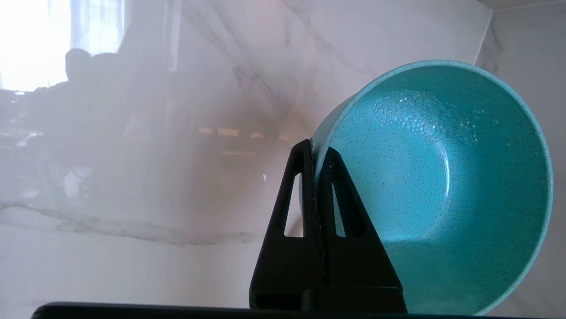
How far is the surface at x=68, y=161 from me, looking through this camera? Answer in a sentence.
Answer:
The surface at x=68, y=161 appears at a camera distance of 14.3 inches.
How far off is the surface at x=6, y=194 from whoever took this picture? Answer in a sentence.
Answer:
In camera coordinates, the surface at x=6, y=194 has a depth of 13.7 inches.
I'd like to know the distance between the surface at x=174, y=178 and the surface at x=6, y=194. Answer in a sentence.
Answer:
A string stretched from the surface at x=174, y=178 to the surface at x=6, y=194 would measure 7.6 inches.
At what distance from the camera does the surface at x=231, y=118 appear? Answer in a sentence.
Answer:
The image puts the surface at x=231, y=118 at a depth of 16.9 inches.
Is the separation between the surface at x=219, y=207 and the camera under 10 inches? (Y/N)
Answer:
N
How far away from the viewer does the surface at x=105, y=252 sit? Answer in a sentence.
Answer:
The range from the camera to the surface at x=105, y=252 is 16.2 inches.
